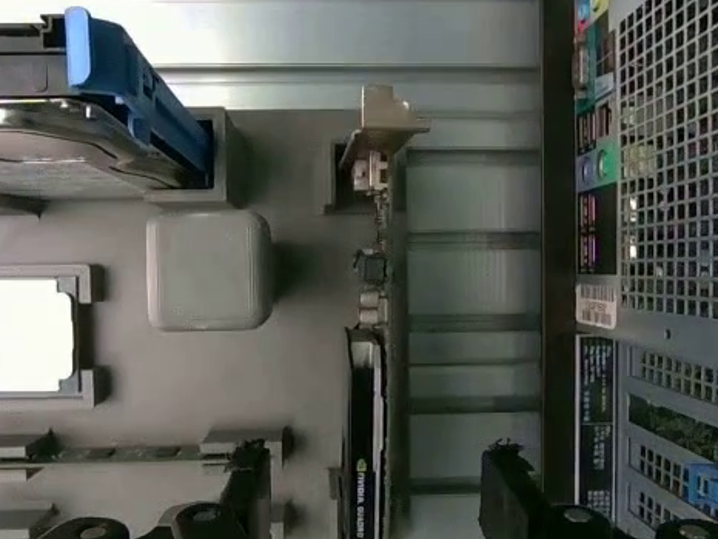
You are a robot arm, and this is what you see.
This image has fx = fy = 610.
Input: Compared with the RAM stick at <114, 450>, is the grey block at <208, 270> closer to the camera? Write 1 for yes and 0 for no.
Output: 1
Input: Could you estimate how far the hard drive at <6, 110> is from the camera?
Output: roughly 5.3 inches
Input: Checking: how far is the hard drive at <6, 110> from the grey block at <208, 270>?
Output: roughly 2.3 inches
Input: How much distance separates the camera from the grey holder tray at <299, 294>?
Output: roughly 11.2 inches
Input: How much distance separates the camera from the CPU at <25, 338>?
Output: roughly 10.3 inches
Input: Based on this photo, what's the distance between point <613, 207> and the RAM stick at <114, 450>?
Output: roughly 9.4 inches
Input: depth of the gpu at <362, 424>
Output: roughly 8.3 inches
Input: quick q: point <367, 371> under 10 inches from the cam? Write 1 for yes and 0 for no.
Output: 1
